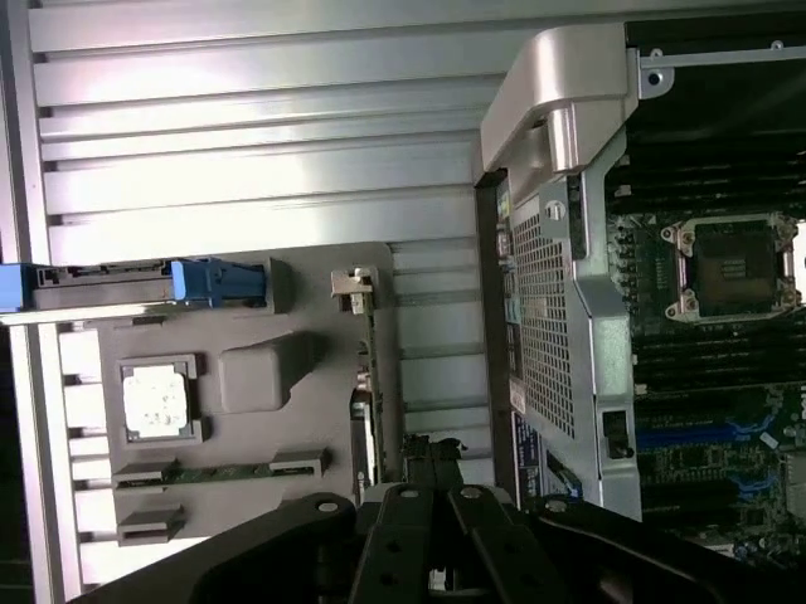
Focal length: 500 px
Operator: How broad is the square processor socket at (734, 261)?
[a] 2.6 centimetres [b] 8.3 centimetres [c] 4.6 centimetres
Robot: b
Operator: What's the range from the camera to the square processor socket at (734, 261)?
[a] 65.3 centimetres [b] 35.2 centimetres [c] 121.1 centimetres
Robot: b
